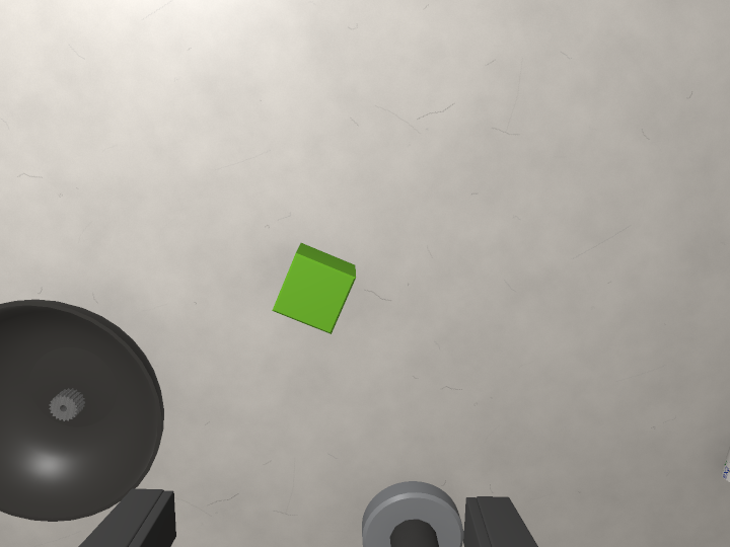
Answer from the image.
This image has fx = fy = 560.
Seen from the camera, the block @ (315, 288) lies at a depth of 411 mm.
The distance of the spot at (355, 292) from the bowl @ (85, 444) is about 265 mm.
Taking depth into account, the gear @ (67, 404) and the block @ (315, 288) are 232 mm apart.
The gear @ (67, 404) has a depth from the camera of 456 mm.
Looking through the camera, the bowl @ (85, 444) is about 477 mm away.
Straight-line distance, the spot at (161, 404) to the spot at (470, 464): 269 mm.
